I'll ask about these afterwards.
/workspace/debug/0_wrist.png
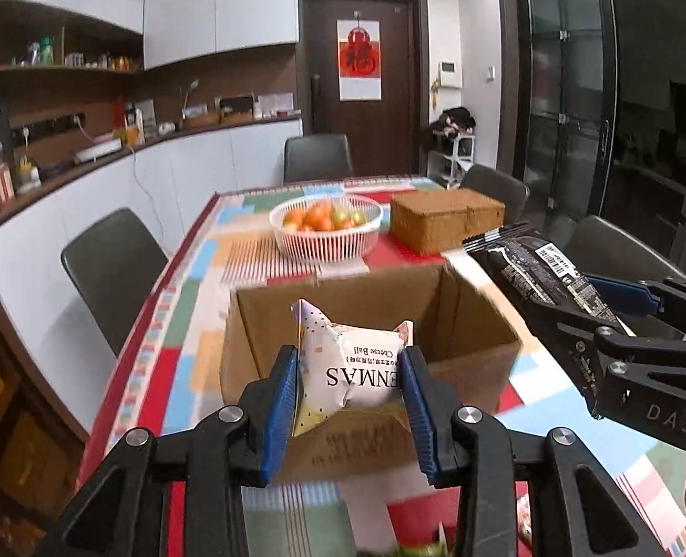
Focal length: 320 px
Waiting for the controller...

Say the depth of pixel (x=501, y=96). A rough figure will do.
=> About 5 feet.
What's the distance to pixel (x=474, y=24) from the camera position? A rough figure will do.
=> About 5 feet.
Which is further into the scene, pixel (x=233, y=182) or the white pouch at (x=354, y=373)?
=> Pixel (x=233, y=182).
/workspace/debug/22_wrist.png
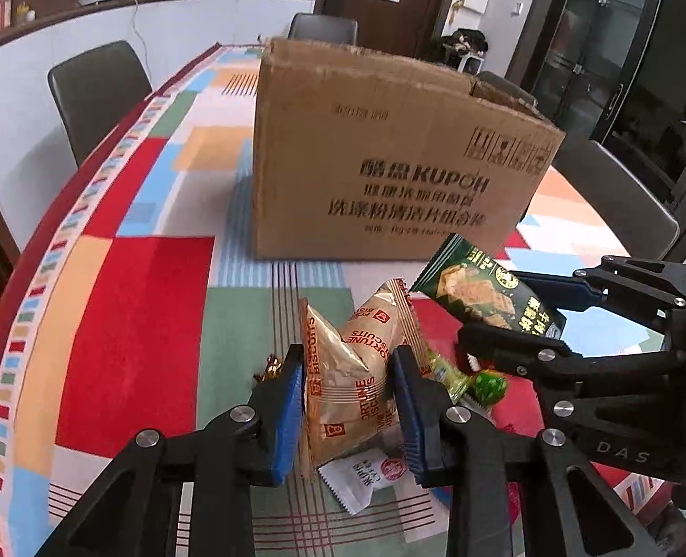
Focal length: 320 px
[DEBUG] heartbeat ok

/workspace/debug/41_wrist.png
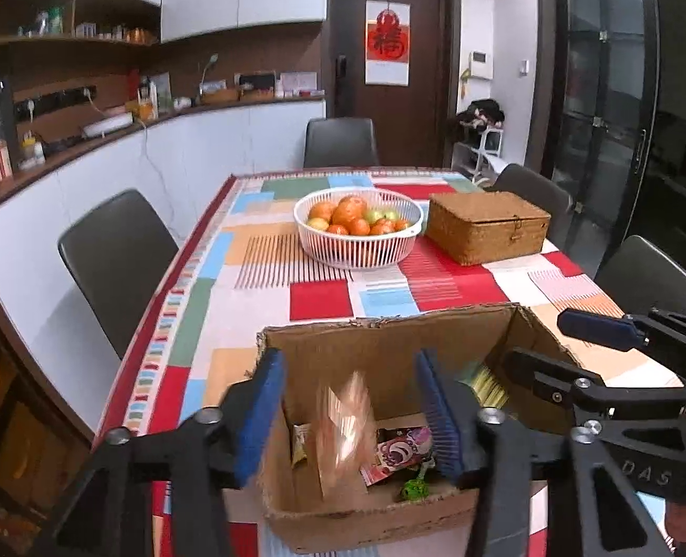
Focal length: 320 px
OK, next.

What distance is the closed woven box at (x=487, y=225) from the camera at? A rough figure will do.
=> About 2 feet.
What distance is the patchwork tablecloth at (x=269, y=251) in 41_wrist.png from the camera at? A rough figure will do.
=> About 2 feet.
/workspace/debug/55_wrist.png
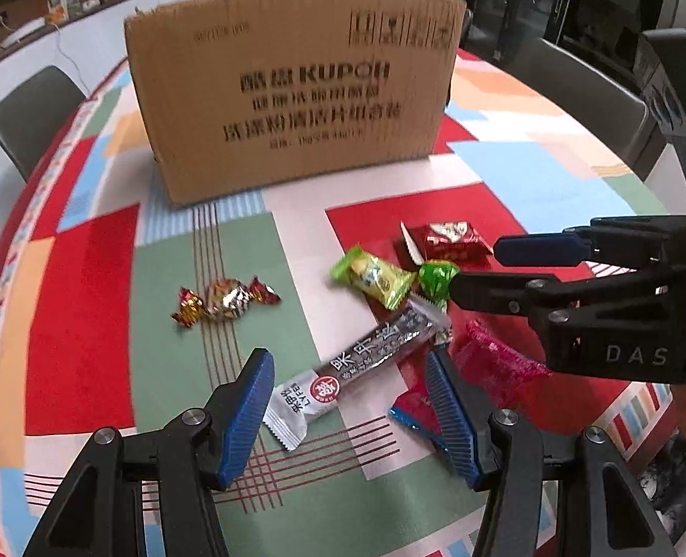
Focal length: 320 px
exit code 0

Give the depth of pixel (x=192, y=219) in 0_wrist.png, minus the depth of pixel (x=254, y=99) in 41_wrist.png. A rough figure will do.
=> 1 foot.
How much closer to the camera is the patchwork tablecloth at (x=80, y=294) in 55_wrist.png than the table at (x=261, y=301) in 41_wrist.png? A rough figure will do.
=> 1 foot.
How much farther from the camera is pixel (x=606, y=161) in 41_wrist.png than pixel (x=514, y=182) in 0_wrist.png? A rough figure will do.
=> 1 foot.
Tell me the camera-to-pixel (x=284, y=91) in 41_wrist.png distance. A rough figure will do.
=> About 6 feet.
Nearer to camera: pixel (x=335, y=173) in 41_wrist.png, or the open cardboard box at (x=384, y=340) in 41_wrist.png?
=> The open cardboard box at (x=384, y=340) in 41_wrist.png.
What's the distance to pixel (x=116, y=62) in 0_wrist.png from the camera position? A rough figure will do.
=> About 4 feet.
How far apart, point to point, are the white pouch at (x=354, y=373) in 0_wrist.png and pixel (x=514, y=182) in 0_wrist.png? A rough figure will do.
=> About 3 feet.
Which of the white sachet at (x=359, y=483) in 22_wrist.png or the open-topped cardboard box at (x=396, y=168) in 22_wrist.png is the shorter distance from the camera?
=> The white sachet.
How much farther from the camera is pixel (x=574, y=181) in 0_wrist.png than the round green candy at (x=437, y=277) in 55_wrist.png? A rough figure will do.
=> 4 feet.
